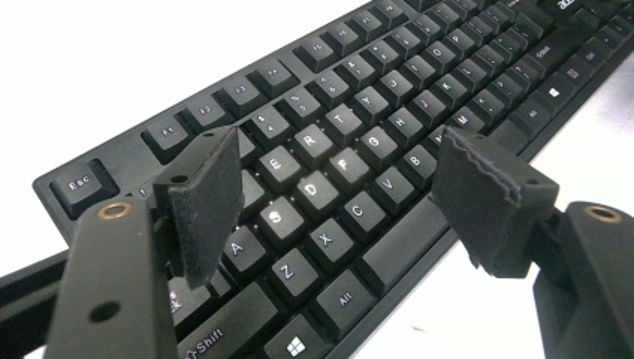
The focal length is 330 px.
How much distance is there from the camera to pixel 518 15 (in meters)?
0.20

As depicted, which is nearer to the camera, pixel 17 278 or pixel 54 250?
pixel 17 278

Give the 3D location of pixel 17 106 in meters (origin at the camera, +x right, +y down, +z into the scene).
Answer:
(-0.145, -0.035, 0.155)

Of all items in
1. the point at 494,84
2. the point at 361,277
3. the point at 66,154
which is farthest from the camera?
the point at 494,84

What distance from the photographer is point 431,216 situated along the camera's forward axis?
139 millimetres

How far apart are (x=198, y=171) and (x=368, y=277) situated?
0.08 m

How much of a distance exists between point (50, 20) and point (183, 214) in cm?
18.7

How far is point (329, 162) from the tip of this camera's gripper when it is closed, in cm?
3.4

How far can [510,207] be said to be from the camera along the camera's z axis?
0.07 meters

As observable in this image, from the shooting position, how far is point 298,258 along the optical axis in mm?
123

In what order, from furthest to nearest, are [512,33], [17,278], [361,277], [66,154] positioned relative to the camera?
1. [512,33]
2. [66,154]
3. [361,277]
4. [17,278]

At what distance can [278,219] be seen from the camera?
0.13 metres

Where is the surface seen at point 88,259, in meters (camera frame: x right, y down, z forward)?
(-0.043, 0.015, 0.060)

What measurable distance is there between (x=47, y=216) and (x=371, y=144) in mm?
143

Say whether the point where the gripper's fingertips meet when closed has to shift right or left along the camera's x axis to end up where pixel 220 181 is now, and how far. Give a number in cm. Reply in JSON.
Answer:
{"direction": "left", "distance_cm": 3.2}

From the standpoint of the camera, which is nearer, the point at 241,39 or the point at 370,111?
the point at 370,111

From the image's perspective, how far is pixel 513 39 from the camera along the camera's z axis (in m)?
0.20

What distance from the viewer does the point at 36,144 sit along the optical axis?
0.15 metres

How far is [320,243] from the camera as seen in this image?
0.413 ft

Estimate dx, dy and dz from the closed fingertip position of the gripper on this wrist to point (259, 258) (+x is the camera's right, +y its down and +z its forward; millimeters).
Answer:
(-26, 34, 13)

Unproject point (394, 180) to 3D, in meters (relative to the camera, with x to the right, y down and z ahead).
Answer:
(0.033, 0.000, 0.142)

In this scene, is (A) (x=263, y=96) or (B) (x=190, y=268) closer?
(B) (x=190, y=268)

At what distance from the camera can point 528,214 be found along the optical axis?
6.9cm

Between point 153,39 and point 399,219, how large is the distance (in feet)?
0.55

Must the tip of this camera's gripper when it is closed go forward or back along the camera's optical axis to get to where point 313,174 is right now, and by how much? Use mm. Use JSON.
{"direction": "forward", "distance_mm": 30}

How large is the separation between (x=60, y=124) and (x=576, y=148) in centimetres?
27.8

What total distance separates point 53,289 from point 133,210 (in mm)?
21
